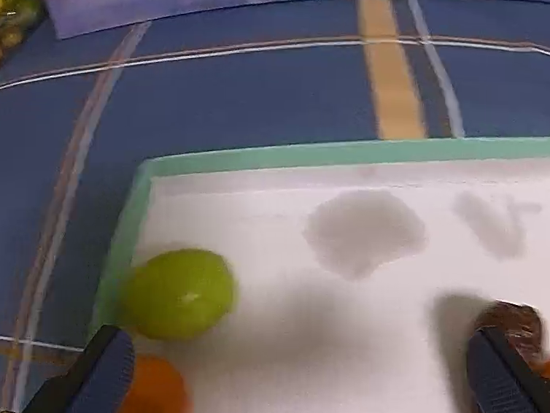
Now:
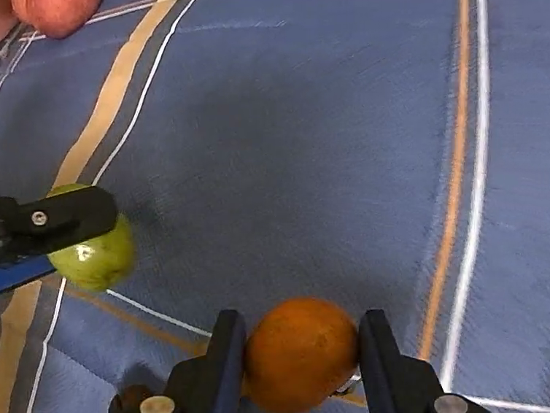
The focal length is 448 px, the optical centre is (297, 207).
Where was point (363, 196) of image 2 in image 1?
[4, 227]
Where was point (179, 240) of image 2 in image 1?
out of view
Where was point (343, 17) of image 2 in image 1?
[28, 111]
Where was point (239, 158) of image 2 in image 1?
out of view
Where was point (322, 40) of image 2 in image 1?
[12, 129]
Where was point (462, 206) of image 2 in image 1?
[51, 226]
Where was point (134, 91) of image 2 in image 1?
out of view
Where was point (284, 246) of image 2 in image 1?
out of view
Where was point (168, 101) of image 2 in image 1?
out of view
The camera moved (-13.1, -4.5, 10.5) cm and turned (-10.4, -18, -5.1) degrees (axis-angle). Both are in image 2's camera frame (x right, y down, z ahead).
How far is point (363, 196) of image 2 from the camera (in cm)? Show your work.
Same point in image 1: (4, 227)
Lens distortion: too large to triangulate
Depth ≈ 18.6 cm
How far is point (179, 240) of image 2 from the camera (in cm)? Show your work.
Same point in image 1: out of view, so can't triangulate
Depth ≈ 20.9 cm
